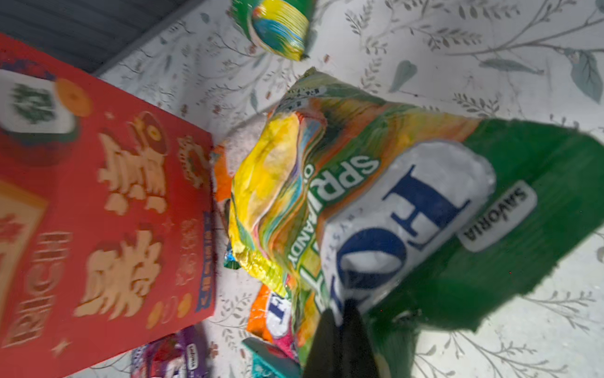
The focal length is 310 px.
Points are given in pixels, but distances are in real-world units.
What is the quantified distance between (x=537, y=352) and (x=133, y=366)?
436mm

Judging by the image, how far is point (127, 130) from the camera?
287 mm

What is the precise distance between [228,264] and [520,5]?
0.371m

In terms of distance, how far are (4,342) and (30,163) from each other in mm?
92

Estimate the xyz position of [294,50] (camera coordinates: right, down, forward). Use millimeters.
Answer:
(-7, -137, 322)

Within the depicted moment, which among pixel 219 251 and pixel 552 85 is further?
pixel 219 251

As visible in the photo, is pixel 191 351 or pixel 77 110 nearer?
pixel 77 110

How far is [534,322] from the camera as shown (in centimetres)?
19.9

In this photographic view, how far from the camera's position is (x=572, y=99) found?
183mm

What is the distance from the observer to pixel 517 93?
20.4 centimetres

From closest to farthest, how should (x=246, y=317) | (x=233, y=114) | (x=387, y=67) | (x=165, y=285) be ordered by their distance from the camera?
(x=387, y=67) → (x=165, y=285) → (x=246, y=317) → (x=233, y=114)

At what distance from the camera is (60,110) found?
0.757ft

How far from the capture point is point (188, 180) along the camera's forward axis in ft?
1.172

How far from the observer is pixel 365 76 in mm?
286

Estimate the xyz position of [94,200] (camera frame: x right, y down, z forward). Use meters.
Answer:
(-0.146, 0.005, 0.252)

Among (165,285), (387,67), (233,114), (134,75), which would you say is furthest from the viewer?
(134,75)

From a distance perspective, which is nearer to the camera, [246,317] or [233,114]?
[246,317]

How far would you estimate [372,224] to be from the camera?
0.085 m

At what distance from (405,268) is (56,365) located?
249mm

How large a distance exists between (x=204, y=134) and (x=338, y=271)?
36.3 centimetres

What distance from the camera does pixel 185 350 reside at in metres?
0.390

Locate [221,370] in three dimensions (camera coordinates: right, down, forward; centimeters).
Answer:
(-8.6, 18.6, 39.3)

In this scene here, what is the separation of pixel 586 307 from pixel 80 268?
0.329 m
